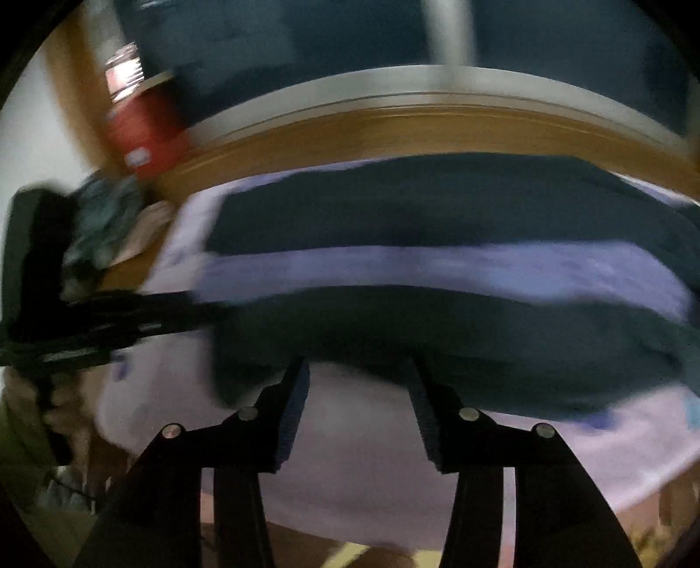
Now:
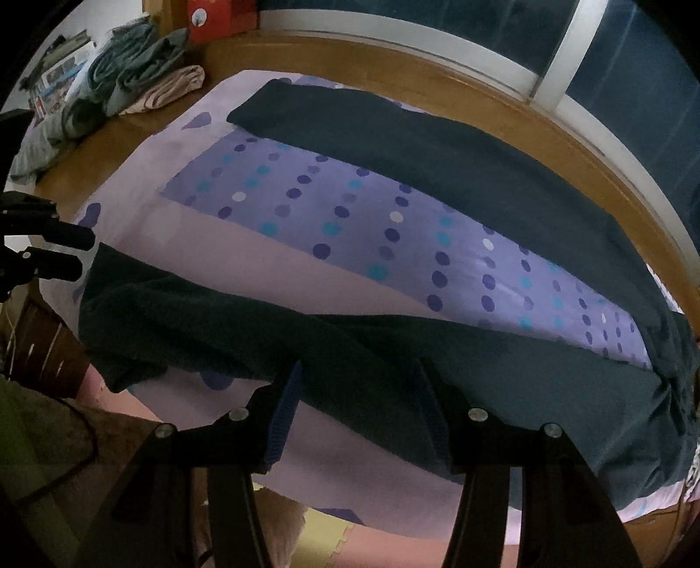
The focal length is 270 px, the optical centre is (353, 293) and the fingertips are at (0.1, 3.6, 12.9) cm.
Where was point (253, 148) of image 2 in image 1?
[232, 270]
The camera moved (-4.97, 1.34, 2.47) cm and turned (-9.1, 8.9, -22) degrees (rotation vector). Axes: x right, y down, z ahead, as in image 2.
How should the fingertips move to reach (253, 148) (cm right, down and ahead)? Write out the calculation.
Match in image 1: (232, 270)
Lens distortion: too large to triangulate
Depth ~ 20.3 cm
Right of the camera ~ -8.9 cm
Down from the camera ~ -13.0 cm
Offset = (right, down, depth) - fingertips = (-8.9, -13.0, 20.3) - (0.1, 3.6, 12.9) = (-9.0, -16.6, 7.4) cm
Between the fingers? no
